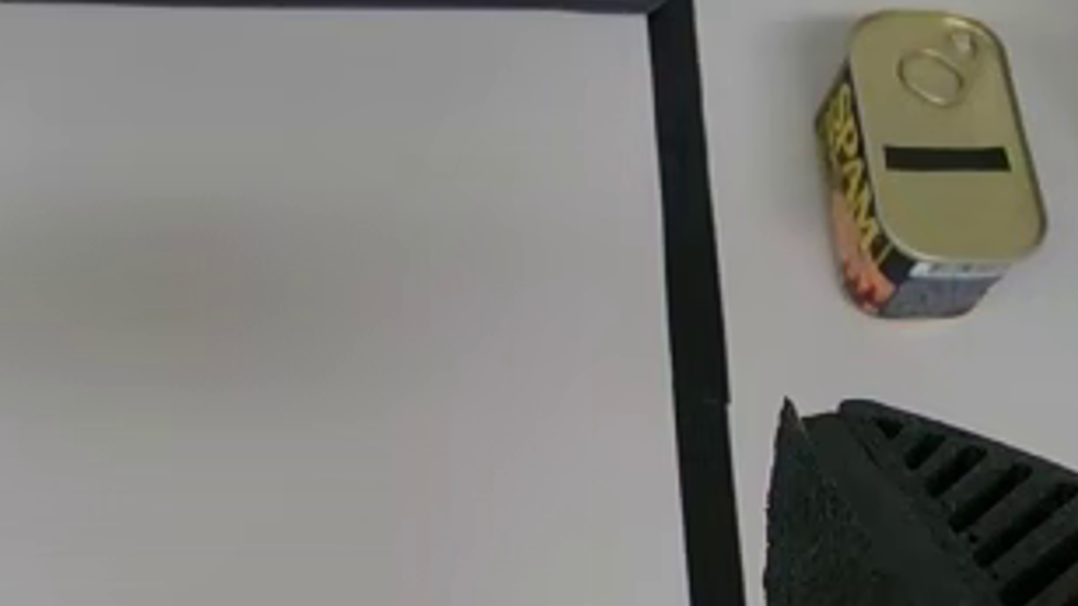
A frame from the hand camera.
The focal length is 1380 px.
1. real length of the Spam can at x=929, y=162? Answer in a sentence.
The actual length of the Spam can at x=929, y=162 is close to 10.9 centimeters.
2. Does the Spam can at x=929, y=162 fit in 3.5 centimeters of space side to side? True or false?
False
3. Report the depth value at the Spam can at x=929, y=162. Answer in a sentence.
Looking through the camera, the Spam can at x=929, y=162 is about 46.4 centimeters away.
